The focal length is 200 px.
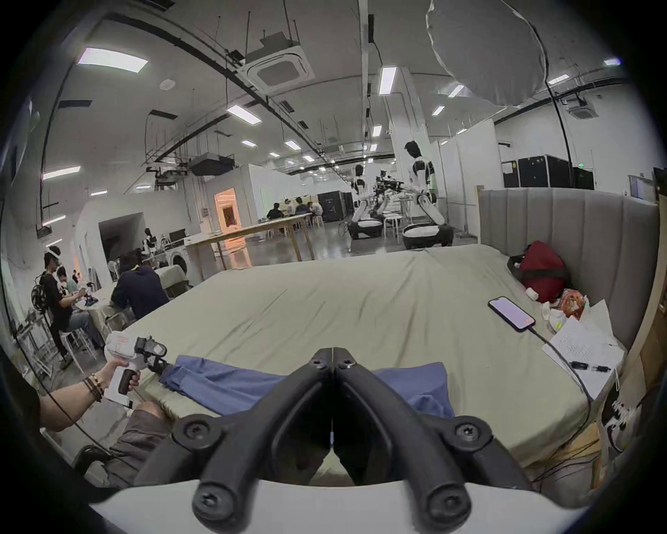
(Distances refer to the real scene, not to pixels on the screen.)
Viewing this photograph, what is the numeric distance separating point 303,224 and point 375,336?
7.555 ft

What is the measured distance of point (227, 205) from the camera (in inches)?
277.58

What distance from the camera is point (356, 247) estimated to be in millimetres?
3541

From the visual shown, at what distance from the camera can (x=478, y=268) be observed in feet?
2.335

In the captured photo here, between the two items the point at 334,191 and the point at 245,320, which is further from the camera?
the point at 334,191

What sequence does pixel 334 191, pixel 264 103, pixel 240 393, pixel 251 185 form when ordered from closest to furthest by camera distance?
1. pixel 240 393
2. pixel 264 103
3. pixel 251 185
4. pixel 334 191

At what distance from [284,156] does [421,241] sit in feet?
27.346

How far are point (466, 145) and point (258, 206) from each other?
6812 millimetres

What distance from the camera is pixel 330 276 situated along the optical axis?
38.18 inches

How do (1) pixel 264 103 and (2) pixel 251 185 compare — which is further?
(2) pixel 251 185

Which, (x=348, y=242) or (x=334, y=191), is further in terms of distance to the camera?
(x=334, y=191)

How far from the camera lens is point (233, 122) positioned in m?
5.808

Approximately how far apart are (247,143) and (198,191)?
3.379 metres

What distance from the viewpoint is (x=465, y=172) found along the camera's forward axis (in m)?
2.513

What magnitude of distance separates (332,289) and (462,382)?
603 mm

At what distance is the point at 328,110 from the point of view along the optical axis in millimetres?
6438

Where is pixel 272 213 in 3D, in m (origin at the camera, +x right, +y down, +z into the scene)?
(-2.102, -1.839, 6.368)

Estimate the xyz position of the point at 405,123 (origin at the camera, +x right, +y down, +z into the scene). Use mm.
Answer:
(2158, -4334, 4659)

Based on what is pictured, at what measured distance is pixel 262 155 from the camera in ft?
26.987

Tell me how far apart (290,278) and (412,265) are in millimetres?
635

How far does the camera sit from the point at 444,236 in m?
2.283

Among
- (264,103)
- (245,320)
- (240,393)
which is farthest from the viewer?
(264,103)

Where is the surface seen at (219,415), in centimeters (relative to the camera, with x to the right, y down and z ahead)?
(-23.3, 30.2, 28.2)
